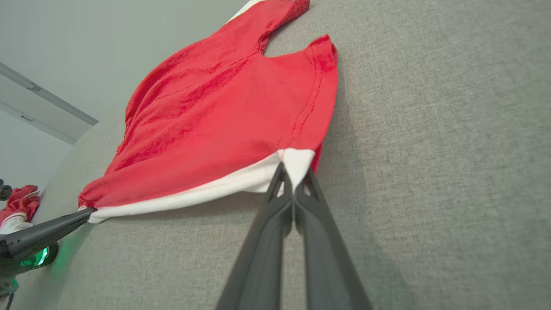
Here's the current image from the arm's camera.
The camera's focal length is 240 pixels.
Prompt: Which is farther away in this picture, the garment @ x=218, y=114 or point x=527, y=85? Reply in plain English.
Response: The garment @ x=218, y=114 is deeper.

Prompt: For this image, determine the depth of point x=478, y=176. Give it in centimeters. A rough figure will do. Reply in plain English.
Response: About 10 cm.

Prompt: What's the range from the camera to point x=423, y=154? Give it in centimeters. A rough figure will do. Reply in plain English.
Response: It's 12 cm away.

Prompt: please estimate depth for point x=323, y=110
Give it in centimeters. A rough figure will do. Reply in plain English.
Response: 15 cm, roughly.

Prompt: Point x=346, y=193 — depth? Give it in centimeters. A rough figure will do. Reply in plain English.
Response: About 13 cm.

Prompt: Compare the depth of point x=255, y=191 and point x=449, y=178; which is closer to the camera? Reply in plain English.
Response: Point x=449, y=178 is nearer the lens.

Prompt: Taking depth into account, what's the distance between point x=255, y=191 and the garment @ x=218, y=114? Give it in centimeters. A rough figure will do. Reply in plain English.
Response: The distance is about 11 cm.

